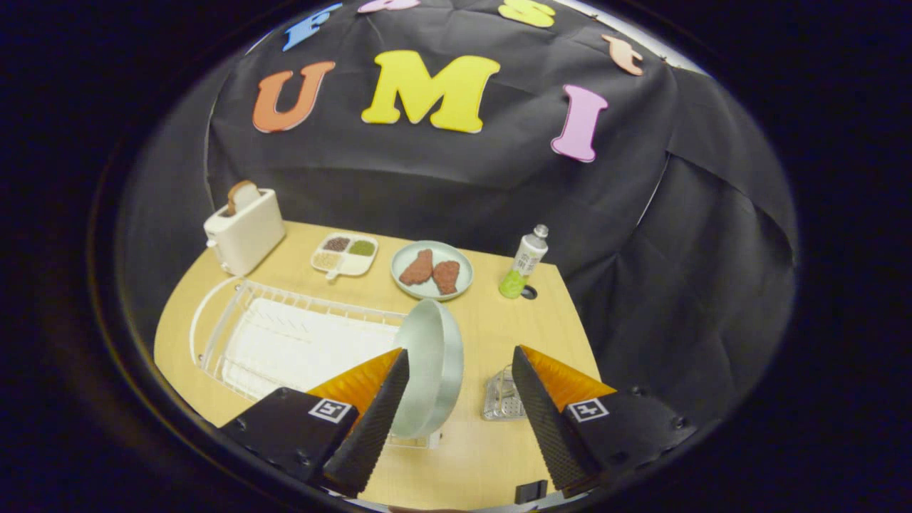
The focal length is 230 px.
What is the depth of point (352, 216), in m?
0.69
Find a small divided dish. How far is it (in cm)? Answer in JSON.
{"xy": [343, 255], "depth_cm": 55.6}
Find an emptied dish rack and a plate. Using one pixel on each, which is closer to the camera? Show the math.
Emptied dish rack: pixel (289, 339), depth ≈ 30.5 cm
Plate: pixel (422, 291), depth ≈ 51.1 cm
Compare the depths: 30.5 < 51.1
Answer: emptied dish rack
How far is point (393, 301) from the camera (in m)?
0.48
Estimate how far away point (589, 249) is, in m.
0.79
